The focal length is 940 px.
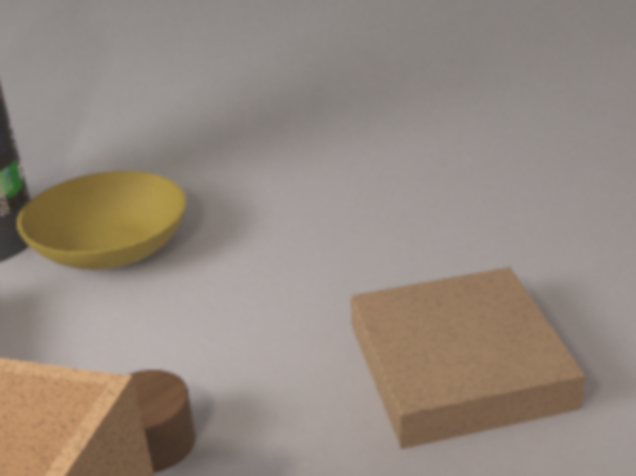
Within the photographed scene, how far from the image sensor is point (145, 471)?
0.428 meters

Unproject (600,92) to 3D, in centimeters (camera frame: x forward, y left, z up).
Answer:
(102.9, -31.5, 16.3)

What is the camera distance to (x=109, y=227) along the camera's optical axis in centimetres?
83.3

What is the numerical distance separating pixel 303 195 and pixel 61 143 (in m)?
0.277

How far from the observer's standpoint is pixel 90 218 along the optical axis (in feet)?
2.757

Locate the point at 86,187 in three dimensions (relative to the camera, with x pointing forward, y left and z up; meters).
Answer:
(0.845, 0.200, 0.044)

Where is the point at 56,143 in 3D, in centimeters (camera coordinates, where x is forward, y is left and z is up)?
(98.8, 26.4, 9.6)

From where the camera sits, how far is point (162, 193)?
0.835m

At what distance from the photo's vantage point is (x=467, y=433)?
1.952 feet

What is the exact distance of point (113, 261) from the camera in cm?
75.1

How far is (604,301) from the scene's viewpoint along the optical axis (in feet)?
2.314

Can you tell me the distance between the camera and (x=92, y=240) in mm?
817

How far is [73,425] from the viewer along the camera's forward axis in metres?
0.421
